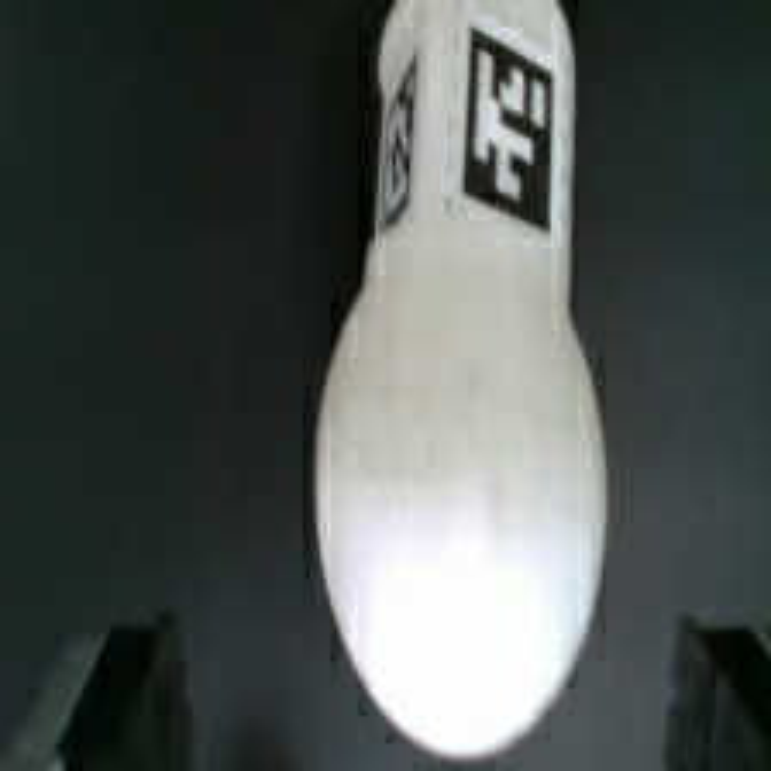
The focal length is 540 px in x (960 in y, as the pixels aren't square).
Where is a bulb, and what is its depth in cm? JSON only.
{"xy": [462, 456], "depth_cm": 8.9}
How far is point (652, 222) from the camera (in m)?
0.16
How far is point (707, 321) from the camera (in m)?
0.16
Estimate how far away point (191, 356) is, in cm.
14.3
